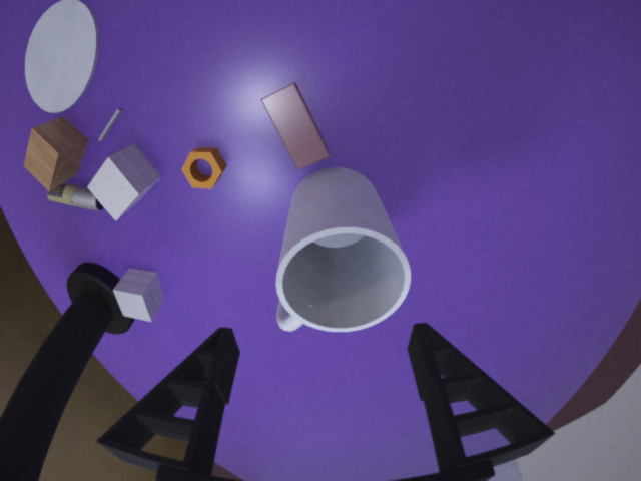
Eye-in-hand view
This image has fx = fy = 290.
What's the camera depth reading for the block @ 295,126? about 166 mm
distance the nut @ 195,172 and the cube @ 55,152 about 114 mm
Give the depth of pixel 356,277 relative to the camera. about 188 mm
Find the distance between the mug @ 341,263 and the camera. about 206 mm
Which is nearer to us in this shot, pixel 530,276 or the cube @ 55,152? the cube @ 55,152
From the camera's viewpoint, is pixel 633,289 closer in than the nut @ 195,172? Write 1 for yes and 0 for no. 0
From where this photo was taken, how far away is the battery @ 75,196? about 182 mm
